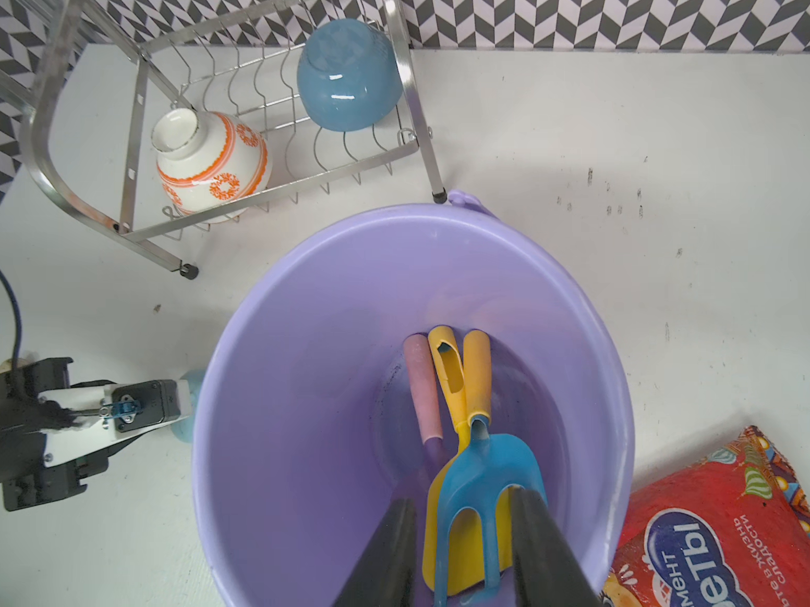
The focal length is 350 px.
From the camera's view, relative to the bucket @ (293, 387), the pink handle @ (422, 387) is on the right.
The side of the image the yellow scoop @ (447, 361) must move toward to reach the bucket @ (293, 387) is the left.
